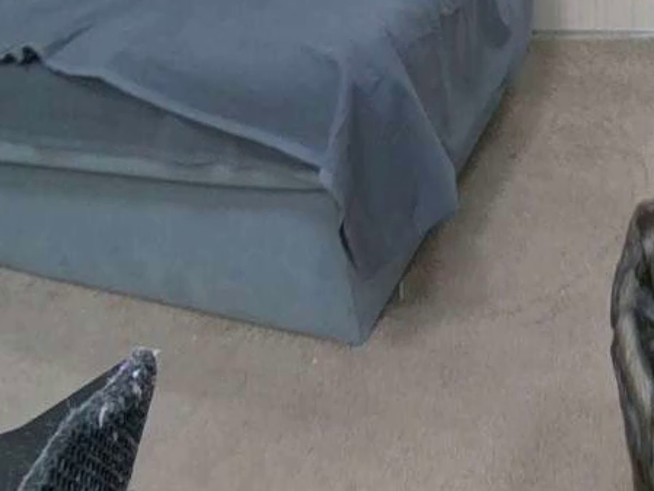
Q: Tell me the distance between the surface at (x=227, y=427) and the surface at (x=258, y=321). Give it in centimeters. A rough figure will do.
A: About 15 cm, straight-line.
Q: Find the distance between the surface at (x=273, y=66) and the camera. Give it in centimeters. A rough figure will do.
A: Maybe 75 cm.
Q: Depth reading at the surface at (x=28, y=188), in centimeters? A rough figure will do.
A: 104 cm from the camera.
Q: How far back from the lens is the surface at (x=277, y=21), in centimeters? A rough figure will do.
A: About 81 cm from the camera.
Q: For this image, determine the depth of the surface at (x=227, y=427). Give it in centimeters. A rough figure will do.
A: Close to 83 cm.
Q: What's the range from the camera to the surface at (x=10, y=26), in centimeters? A rough figure will do.
A: 96 cm, roughly.
Q: Under 50 cm from the camera, the surface at (x=571, y=338)?
A: No.
